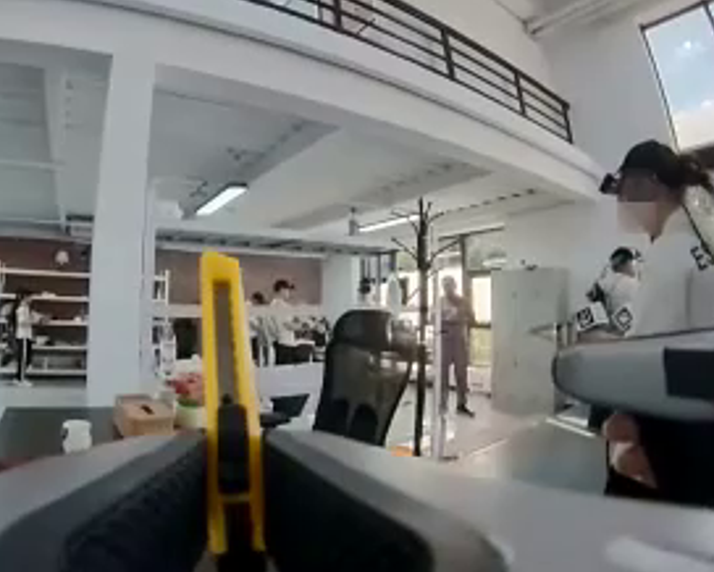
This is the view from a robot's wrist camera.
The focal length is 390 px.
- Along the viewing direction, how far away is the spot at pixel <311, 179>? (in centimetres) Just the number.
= 409.9
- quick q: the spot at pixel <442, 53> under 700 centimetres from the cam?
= yes
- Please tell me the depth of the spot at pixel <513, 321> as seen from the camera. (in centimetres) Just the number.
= 528.5
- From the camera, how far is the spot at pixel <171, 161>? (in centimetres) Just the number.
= 323.1
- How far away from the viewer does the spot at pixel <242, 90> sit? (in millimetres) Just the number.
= 1820
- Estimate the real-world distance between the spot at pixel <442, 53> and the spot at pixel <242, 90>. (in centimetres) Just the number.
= 216.4
